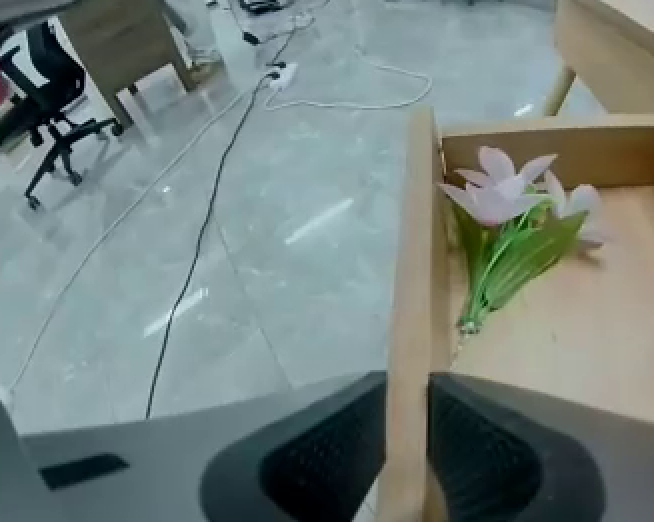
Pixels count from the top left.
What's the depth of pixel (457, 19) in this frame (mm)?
1319
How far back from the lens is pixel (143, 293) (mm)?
766
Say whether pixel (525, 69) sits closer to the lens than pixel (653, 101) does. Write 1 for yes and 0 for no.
0
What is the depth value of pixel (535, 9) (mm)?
1278
